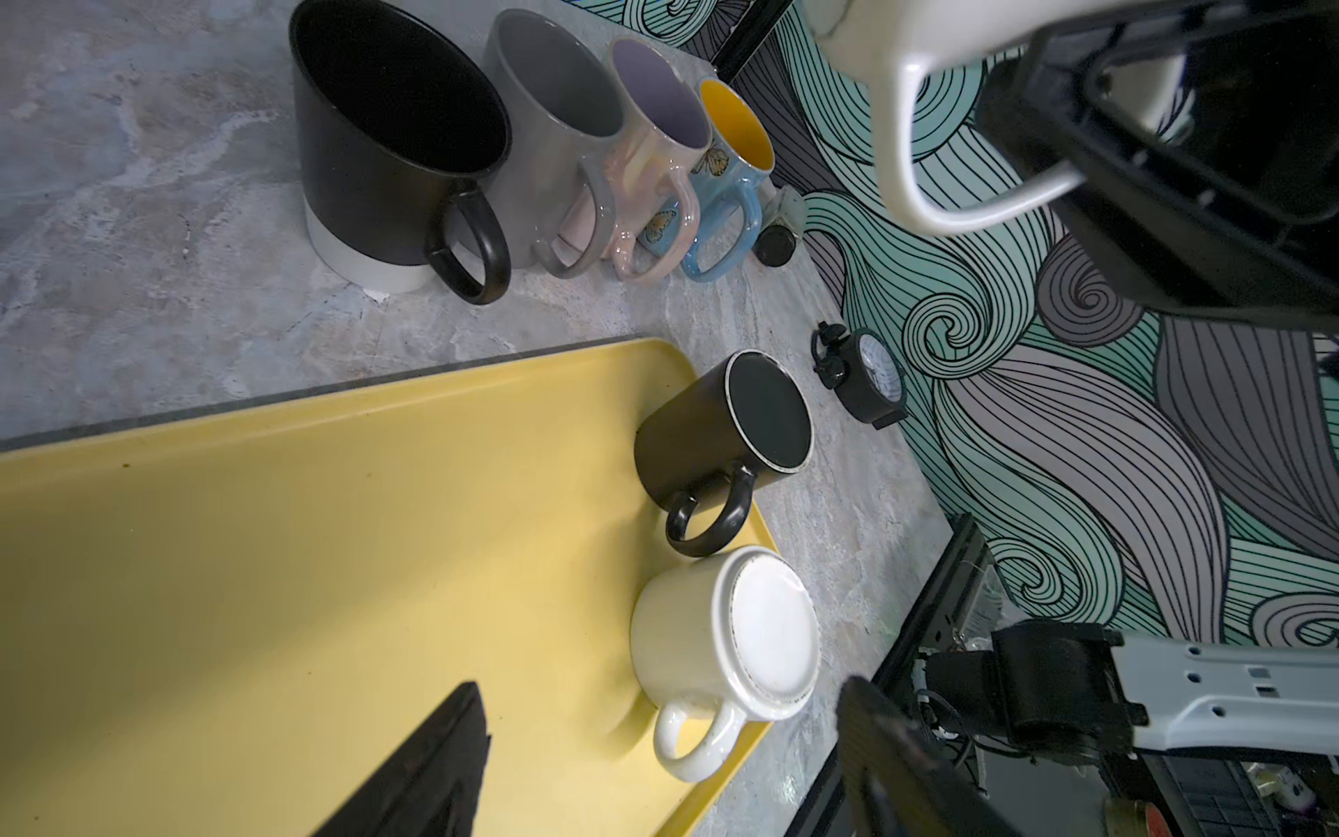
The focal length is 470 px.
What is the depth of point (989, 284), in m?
0.60
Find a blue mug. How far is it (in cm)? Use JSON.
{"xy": [736, 164], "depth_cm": 35.5}
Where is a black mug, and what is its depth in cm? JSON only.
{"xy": [727, 437], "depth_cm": 27.2}
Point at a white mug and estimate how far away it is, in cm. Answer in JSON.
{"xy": [722, 617], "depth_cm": 23.5}
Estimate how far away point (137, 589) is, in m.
0.17
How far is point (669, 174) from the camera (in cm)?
31.5
